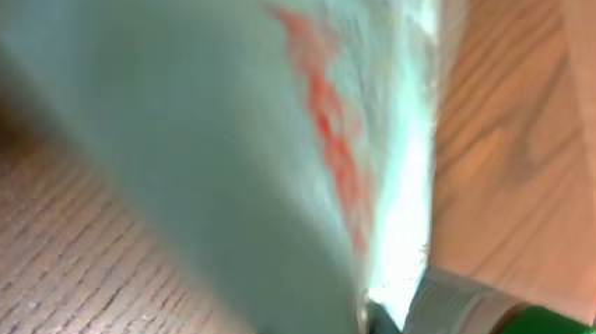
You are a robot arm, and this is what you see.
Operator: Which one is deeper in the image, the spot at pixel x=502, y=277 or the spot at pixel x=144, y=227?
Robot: The spot at pixel x=502, y=277.
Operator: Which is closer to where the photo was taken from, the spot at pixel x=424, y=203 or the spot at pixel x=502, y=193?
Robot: The spot at pixel x=424, y=203.
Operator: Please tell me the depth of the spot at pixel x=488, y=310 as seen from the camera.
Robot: ~6.6 inches.
